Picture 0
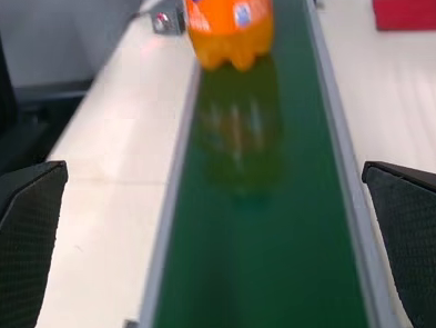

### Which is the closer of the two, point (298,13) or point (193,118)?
point (193,118)

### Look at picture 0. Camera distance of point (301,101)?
26.7 cm

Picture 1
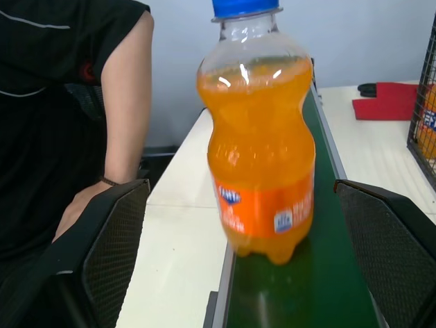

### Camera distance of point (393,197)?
7.6 cm

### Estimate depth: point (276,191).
15.0 cm

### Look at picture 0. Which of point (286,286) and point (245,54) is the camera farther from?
point (245,54)

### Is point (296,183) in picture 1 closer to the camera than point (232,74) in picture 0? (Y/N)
Y

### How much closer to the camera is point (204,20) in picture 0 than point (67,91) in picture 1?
33.2 cm

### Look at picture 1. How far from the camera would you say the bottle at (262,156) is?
14.6 cm

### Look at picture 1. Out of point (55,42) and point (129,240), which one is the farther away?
point (55,42)

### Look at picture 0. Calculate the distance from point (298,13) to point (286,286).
25.9 cm

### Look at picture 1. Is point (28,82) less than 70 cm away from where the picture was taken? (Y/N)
Y

